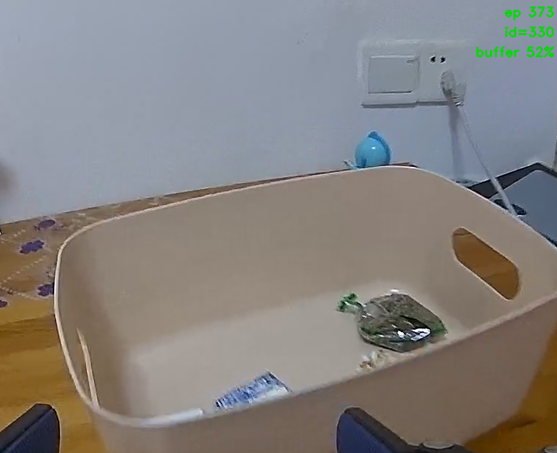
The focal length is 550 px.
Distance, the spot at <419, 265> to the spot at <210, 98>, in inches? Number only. 13.4
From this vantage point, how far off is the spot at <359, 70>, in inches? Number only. 27.9
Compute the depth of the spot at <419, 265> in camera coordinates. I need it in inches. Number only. 18.0
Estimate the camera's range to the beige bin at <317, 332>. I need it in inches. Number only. 17.0
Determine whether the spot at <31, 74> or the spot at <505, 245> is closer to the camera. spot at <505, 245>
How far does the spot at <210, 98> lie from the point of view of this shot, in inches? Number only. 26.0
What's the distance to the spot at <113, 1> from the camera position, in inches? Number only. 22.5
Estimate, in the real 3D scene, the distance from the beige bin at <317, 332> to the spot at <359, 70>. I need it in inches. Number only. 16.0
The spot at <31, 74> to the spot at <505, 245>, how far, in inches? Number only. 20.4
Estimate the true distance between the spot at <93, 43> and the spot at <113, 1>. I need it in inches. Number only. 2.1
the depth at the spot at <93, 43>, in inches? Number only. 23.0
